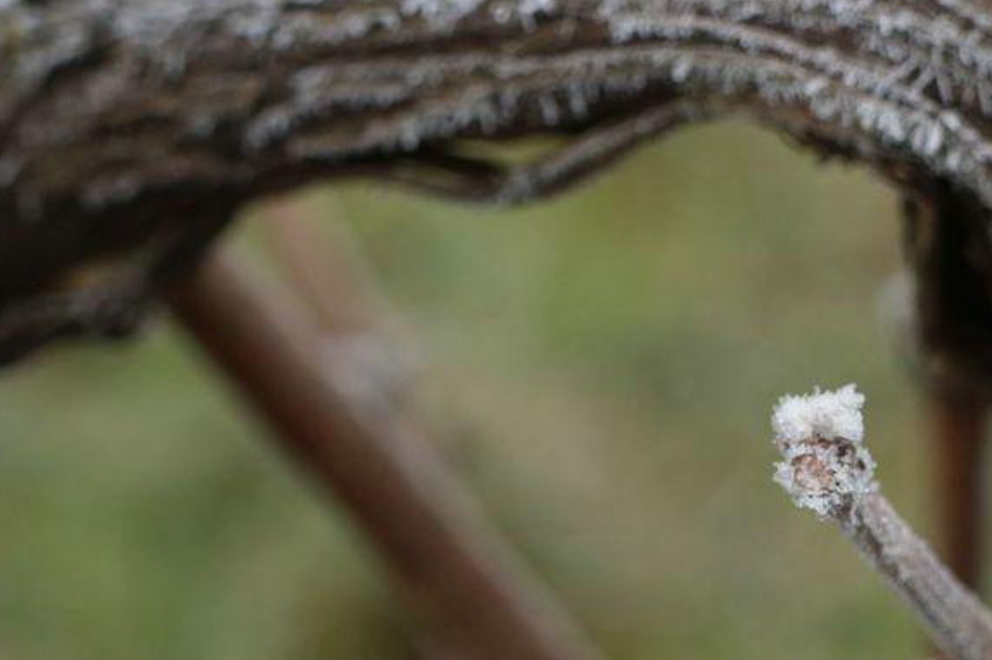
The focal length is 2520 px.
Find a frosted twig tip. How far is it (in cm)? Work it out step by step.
Pixel: (823, 450)
Edges: (814, 393), (833, 514)
Size in the image = sqrt((833 - 814)**2 + (514 - 393)**2) = 122 px
True size ~ 1.2 cm
Distance = focal length * true size / size in the image = 2520 * 1.2 / 122 = 24.8 cm
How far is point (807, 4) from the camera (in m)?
0.277
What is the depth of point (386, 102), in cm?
29.7
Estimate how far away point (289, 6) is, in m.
0.298
